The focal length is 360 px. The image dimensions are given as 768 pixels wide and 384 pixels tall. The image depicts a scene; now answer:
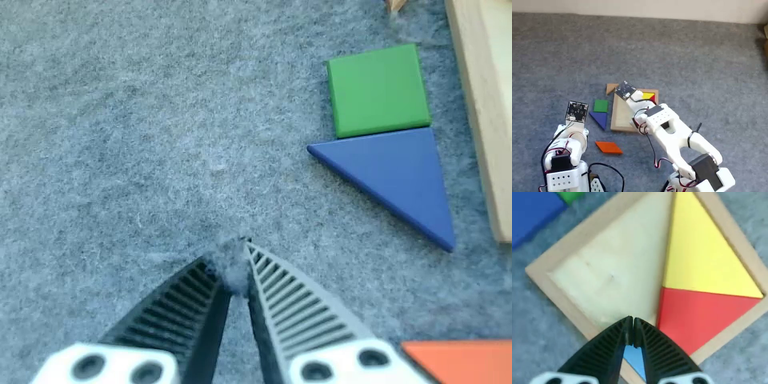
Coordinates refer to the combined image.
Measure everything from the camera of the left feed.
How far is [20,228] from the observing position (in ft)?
0.59

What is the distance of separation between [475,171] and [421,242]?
0.109 feet

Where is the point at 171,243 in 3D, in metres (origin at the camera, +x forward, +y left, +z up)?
(0.159, 0.038, -0.022)

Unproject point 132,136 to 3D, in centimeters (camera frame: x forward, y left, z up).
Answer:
(17.6, 6.0, 2.7)

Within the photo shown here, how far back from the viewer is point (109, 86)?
18.5 centimetres

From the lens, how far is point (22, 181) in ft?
0.61

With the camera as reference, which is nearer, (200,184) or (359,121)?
(359,121)

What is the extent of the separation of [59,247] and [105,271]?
0.03 meters

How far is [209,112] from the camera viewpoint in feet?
0.55

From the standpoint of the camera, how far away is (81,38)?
0.20 metres

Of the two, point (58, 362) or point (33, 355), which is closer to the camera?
point (58, 362)

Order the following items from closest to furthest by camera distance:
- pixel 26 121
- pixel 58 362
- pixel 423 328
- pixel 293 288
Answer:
1. pixel 58 362
2. pixel 293 288
3. pixel 423 328
4. pixel 26 121

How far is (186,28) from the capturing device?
181 mm

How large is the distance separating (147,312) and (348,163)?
3.46 inches

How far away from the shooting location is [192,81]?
0.569 ft

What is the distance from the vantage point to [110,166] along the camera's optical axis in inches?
6.90

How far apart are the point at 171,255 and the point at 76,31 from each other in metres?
0.14
